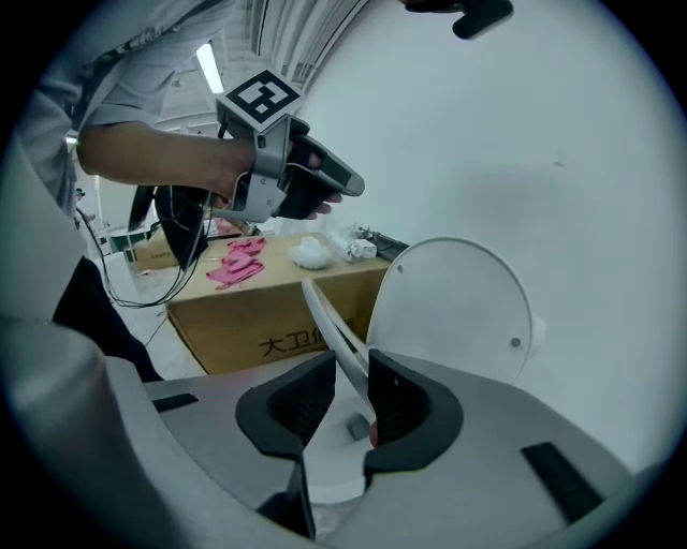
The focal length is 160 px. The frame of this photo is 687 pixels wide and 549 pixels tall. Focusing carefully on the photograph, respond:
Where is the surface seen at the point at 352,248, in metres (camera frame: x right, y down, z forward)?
(0.013, -0.098, 0.612)

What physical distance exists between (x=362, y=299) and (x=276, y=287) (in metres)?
0.287

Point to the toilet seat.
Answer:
(327,316)

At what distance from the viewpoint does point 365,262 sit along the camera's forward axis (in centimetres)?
59.5

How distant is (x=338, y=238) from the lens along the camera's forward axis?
758 millimetres

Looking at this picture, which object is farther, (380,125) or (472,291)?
(380,125)

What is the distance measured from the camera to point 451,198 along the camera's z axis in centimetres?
42.9

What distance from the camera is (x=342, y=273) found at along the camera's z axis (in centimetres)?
48.8

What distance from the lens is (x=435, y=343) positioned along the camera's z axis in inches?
11.72

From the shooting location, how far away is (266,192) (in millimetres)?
147

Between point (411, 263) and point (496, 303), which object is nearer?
point (496, 303)

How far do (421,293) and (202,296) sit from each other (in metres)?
0.511

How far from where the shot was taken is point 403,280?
0.369 meters

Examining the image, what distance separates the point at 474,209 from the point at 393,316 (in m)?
0.378

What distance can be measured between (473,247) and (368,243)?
0.459m

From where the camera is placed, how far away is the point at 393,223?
2.234ft

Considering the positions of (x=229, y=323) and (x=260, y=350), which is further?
(x=260, y=350)

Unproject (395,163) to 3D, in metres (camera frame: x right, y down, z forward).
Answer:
(0.198, -0.475, 0.603)
